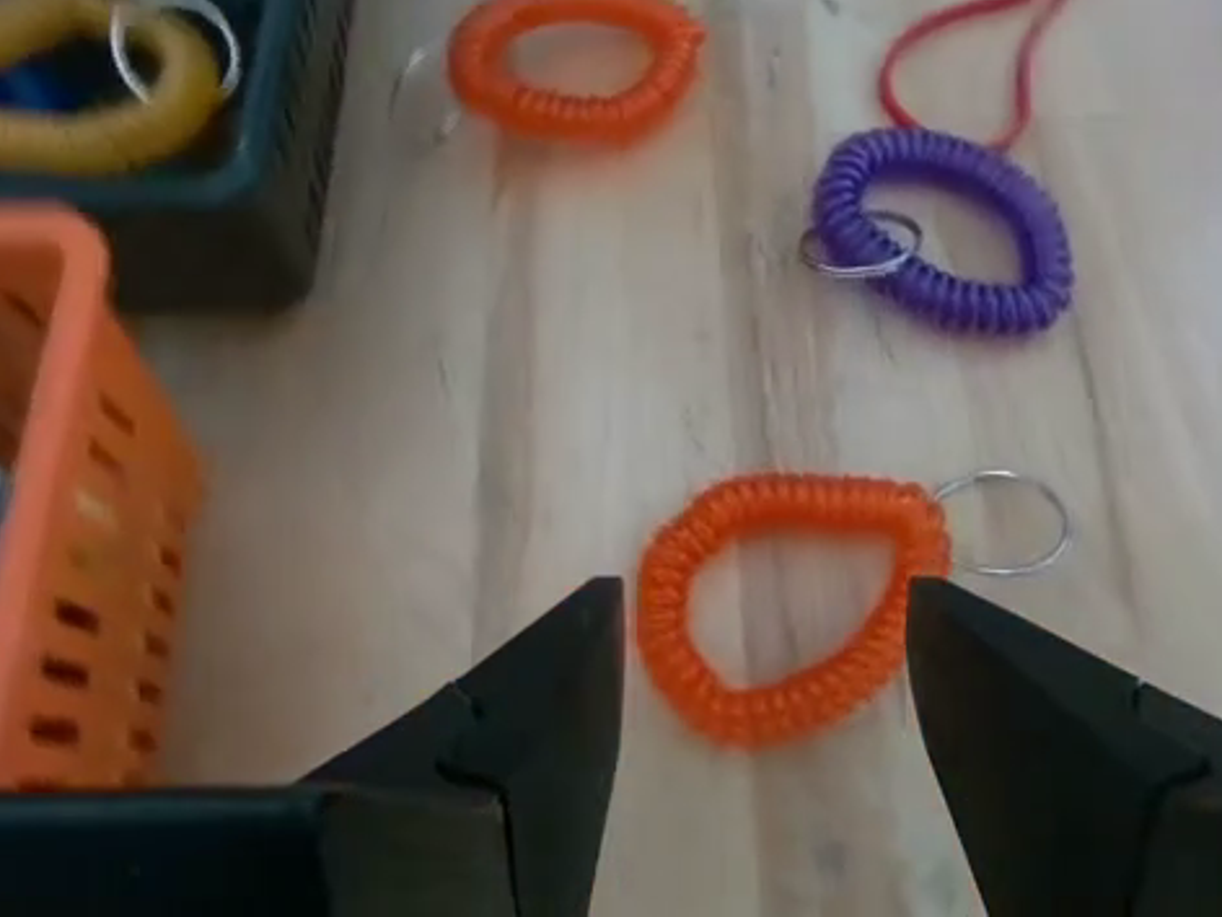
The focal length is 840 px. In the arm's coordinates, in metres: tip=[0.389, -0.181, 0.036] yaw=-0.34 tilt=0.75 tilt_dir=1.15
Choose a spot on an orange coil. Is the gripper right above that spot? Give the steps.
Orange coil: at (757, 718)
Going straight down, the gripper lands at: (727, 656)
Offset right in the image ≈ 0.004 m
Offset up in the image ≈ -0.011 m
Image right, in the arm's axes = (cos(yaw), sin(yaw)) = (cos(-0.34), sin(-0.34)) = (0.943, -0.333)
Image up, in the arm's axes = (-sin(yaw), cos(yaw)) = (0.333, 0.943)
Move = offset right × image right + offset up × image up = 0.004 × (0.943, -0.333) + (-0.011) × (0.333, 0.943) = (0.000, -0.012) m
Target = tip + move = (0.389, -0.181) + (0.000, -0.012) = (0.389, -0.193) m
Length of the move = √(0.000² + (-0.012)²) = 0.012 m
Lined up (within 0.02 m)? 0.012 < 0.02, so yes
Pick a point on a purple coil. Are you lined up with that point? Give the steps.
Purple coil: at (969, 306)
Going straight down, the gripper lands at: (727, 656)
Offset right in the image ≈ 0.047 m
Offset up in the image ≈ 0.065 m
Image right, in the arm's axes = (cos(yaw), sin(yaw)) = (cos(-0.34), sin(-0.34)) = (0.943, -0.333)
Image up, in the arm's axes = (-sin(yaw), cos(yaw)) = (0.333, 0.943)
Move = offset right × image right + offset up × image up = 0.047 × (0.943, -0.333) + 0.065 × (0.333, 0.943) = (0.066, 0.046) m
Target = tip + move = (0.389, -0.181) + (0.066, 0.046) = (0.455, -0.135) m
Length of the move = √(0.066² + 0.046²) = 0.080 m
Lined up (within 0.02 m)? 0.080 ≥ 0.02, so no
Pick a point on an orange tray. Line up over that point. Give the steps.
Orange tray: at (1, 376)
Going straight down, the gripper lands at: (727, 656)
Offset right in the image ≈ -0.111 m
Offset up in the image ≈ 0.034 m
Image right, in the arm's axes = (cos(yaw), sin(yaw)) = (cos(-0.34), sin(-0.34)) = (0.943, -0.333)
Image up, in the arm's axes = (-sin(yaw), cos(yaw)) = (0.333, 0.943)
Move = offset right × image right + offset up × image up = -0.111 × (0.943, -0.333) + 0.034 × (0.333, 0.943) = (-0.093, 0.069) m
Target = tip + move = (0.389, -0.181) + (-0.093, 0.069) = (0.296, -0.112) m
Length of the move = √((-0.093)² + 0.069²) = 0.116 m
Lined up before the move (within 0.02 m)? 0.116 ≥ 0.02, so no
